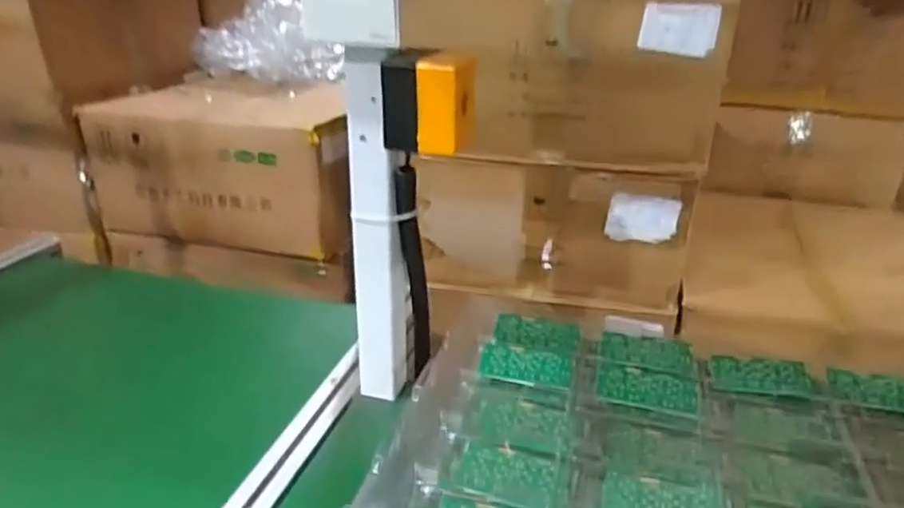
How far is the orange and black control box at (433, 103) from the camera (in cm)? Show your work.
Edges: (427, 50), (427, 155)
Physical size ≈ 8.9 cm
Apparent size = 155 - 50 = 105 px
Focal length ≈ 650 px
Depth = focal length · physical size / apparent size = 650 · 8.9 / 105 = 55.1 cm
